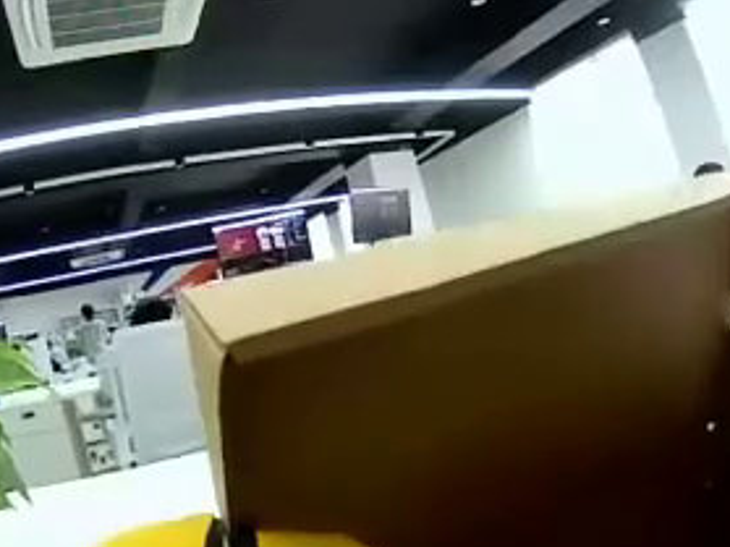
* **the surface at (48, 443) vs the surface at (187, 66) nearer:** The surface at (48, 443).
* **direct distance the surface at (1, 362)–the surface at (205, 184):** 4.77 m.
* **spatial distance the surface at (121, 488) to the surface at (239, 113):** 3.45 m.
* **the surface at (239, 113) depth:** 3.80 m.
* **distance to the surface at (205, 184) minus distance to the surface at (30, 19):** 3.10 m.
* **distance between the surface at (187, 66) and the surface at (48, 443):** 2.29 m.
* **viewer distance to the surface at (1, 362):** 0.41 m.
